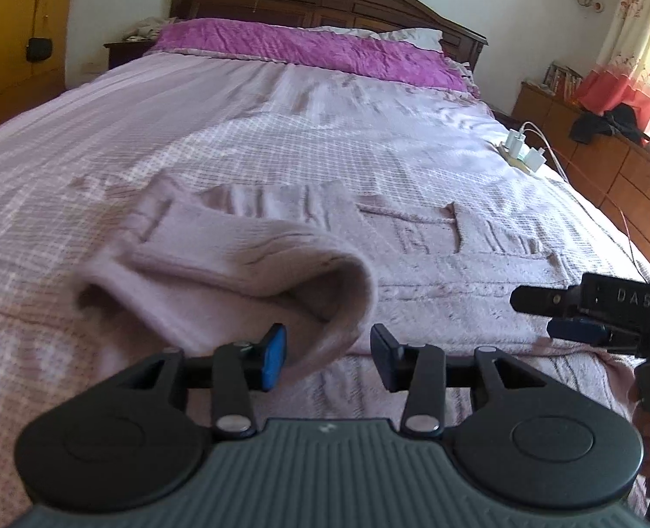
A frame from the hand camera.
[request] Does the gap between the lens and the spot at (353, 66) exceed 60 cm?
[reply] Yes
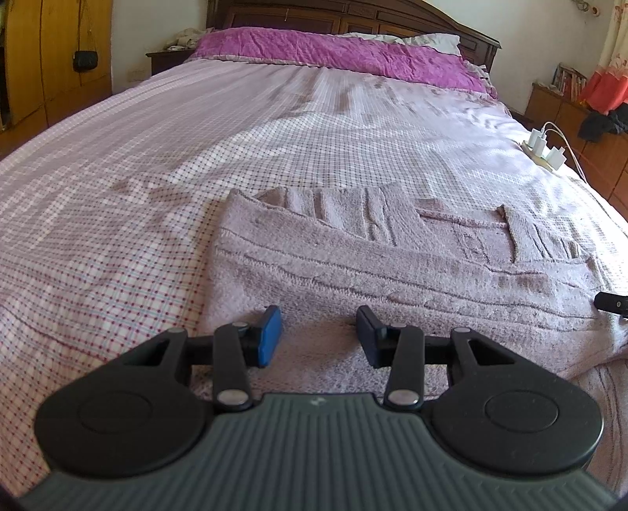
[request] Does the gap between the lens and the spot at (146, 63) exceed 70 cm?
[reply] Yes
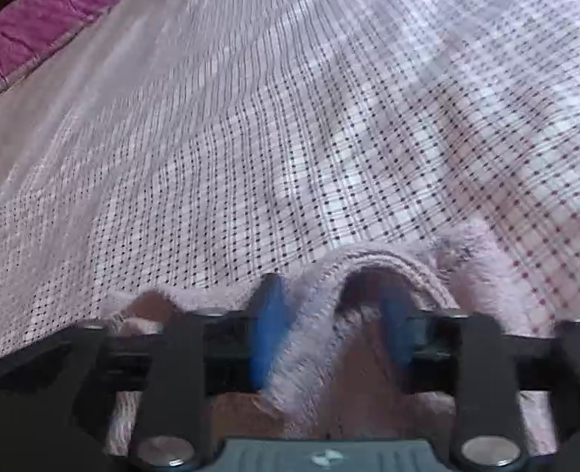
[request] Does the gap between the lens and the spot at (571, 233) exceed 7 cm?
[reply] Yes
